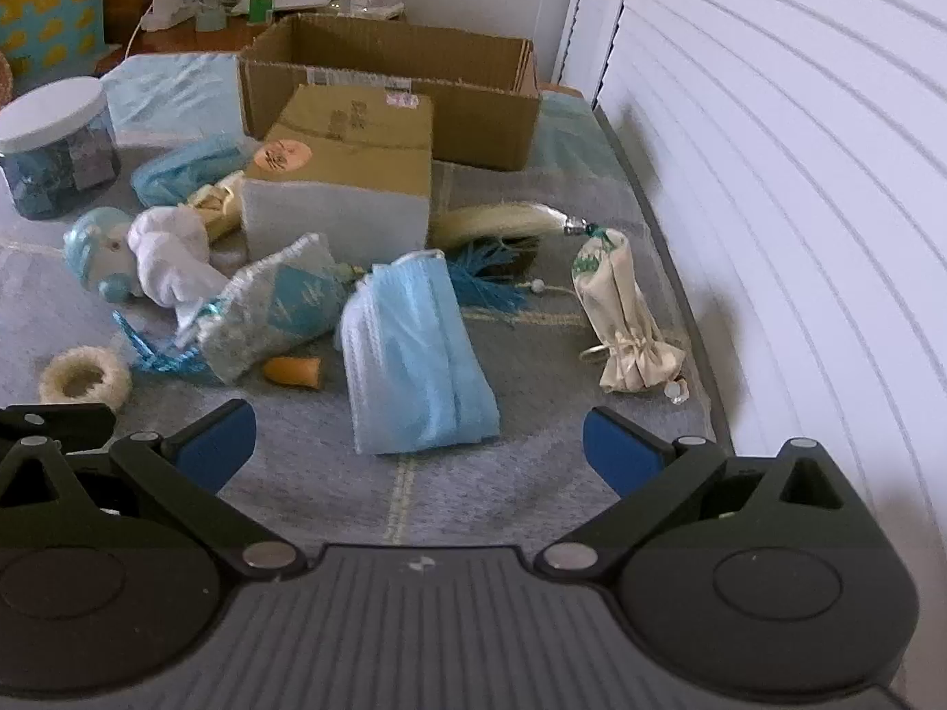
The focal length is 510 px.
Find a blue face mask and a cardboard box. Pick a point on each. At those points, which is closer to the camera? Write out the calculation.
Blue face mask: pixel (418, 387), depth ≈ 20.2 cm
Cardboard box: pixel (342, 167), depth ≈ 24.8 cm
Compare the depths: 20.2 < 24.8
Closer to the camera: blue face mask
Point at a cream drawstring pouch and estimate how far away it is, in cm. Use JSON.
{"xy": [642, 362], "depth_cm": 21.8}
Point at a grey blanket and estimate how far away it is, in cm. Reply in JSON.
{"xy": [528, 485], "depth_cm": 19.6}
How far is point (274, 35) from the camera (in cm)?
39.2
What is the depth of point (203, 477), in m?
0.095
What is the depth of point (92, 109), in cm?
28.5
